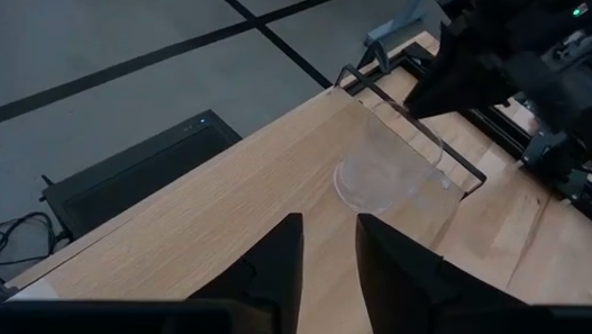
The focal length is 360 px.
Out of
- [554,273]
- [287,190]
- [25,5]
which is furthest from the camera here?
[25,5]

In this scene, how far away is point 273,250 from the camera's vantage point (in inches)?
3.11

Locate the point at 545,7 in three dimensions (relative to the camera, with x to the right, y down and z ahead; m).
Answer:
(0.175, -0.112, 0.251)

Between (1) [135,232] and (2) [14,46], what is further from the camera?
(2) [14,46]

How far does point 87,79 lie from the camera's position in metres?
1.65

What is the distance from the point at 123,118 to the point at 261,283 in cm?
170.2

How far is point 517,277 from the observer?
550mm

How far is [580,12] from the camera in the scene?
24.9 centimetres

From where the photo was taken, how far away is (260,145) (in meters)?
0.37

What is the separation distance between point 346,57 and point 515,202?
5.921ft

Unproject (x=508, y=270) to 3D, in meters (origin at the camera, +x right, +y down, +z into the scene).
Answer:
(0.329, 0.160, 0.552)

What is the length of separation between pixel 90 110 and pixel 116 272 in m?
1.52

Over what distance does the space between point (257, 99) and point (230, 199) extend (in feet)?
5.22

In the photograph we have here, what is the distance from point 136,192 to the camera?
82.6cm

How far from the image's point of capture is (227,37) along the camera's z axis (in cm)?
208.3

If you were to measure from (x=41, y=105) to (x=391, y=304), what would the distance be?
71.49 inches

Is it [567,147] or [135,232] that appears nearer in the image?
[135,232]

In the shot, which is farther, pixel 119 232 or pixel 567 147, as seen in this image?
pixel 567 147

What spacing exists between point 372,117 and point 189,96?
147.4 cm

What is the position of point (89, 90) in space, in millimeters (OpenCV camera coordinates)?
(-915, -338, 1616)

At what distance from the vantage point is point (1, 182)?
50.63 inches

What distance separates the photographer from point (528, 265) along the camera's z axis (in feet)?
1.86

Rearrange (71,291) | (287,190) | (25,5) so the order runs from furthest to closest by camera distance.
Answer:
(25,5), (287,190), (71,291)
